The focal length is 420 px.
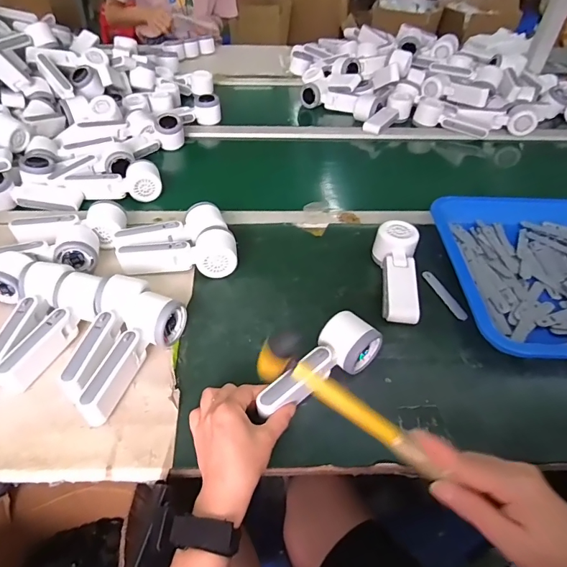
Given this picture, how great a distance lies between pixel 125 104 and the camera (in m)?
0.932

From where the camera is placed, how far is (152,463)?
40.0cm

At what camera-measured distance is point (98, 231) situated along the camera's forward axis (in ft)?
1.977

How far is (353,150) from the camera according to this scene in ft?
3.802

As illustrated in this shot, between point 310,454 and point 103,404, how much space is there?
0.220 metres

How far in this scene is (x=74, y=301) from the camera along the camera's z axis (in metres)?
0.504

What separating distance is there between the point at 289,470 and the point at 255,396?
80mm

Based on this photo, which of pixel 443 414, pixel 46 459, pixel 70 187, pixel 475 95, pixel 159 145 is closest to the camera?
pixel 46 459

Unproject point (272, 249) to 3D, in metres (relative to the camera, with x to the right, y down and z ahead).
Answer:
(-0.020, -0.053, 0.663)

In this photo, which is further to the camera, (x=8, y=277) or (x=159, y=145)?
(x=159, y=145)

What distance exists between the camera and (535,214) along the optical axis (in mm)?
731

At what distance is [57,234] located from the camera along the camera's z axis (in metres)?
0.583

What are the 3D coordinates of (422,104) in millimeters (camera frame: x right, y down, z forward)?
(323, -421, 1031)

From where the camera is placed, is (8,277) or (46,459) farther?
(8,277)

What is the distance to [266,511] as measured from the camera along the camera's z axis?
730mm

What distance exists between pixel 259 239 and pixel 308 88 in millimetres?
596

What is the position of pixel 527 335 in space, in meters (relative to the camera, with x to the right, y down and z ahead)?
(0.306, 0.067, 0.549)

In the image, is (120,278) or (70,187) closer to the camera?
(120,278)

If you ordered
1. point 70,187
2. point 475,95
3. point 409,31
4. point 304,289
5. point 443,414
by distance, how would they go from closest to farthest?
point 443,414 < point 304,289 < point 70,187 < point 475,95 < point 409,31

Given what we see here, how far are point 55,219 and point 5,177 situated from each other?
0.580ft

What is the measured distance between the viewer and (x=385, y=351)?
52.7 cm

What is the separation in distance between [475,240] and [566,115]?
2.320 feet

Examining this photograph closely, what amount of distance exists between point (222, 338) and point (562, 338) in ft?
1.417
